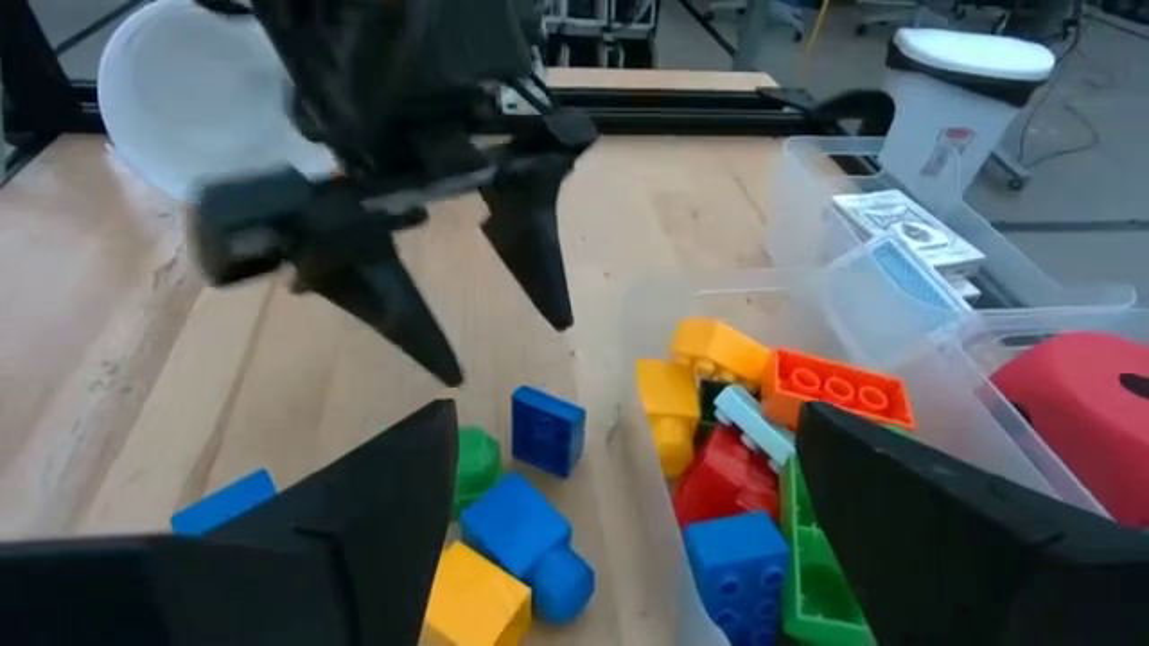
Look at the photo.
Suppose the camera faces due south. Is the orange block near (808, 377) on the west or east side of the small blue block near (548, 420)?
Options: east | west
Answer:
west
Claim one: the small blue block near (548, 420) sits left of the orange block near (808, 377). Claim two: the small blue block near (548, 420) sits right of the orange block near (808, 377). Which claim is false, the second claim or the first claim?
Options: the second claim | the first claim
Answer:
the second claim
